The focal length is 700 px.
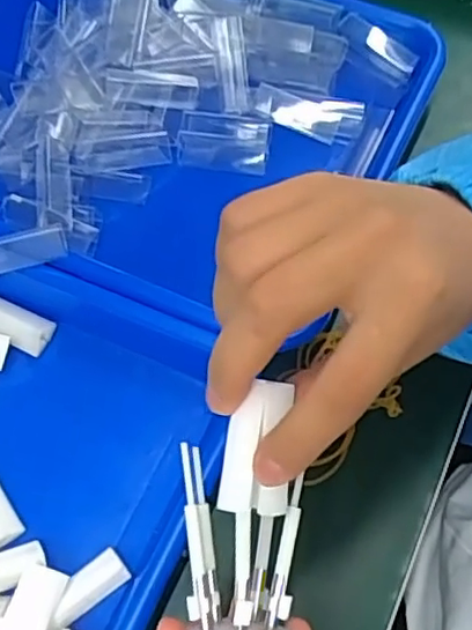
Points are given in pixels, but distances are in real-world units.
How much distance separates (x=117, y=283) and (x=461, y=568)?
24.8 cm

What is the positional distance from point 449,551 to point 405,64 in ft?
0.983

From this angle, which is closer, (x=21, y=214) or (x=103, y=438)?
(x=103, y=438)

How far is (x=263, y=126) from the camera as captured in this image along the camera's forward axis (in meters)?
0.436

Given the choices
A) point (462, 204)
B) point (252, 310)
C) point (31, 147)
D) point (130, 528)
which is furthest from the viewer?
point (31, 147)

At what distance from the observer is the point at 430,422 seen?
0.363m

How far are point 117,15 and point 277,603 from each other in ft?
1.308

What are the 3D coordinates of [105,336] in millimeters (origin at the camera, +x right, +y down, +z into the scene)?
(-71, 13, 387)

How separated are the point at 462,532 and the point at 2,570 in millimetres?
247

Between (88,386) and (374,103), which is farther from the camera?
(374,103)

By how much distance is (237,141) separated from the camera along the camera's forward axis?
1.451ft

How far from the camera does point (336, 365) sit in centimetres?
20.8

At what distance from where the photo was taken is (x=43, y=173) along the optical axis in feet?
1.408

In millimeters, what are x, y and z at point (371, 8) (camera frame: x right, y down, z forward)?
(87, -193, 461)

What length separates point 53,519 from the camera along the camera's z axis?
0.345m

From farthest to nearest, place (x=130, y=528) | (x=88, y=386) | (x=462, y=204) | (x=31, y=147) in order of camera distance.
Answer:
(x=31, y=147) → (x=88, y=386) → (x=130, y=528) → (x=462, y=204)

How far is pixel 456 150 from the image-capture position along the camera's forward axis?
29.6cm

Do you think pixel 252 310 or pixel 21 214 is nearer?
pixel 252 310

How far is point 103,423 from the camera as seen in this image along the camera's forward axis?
1.225 ft

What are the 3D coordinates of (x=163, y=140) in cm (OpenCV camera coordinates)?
(-4.4, -10.6, 44.6)

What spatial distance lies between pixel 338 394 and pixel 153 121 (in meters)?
0.282

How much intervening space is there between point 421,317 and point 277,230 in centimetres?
5.3

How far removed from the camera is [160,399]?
0.372 meters
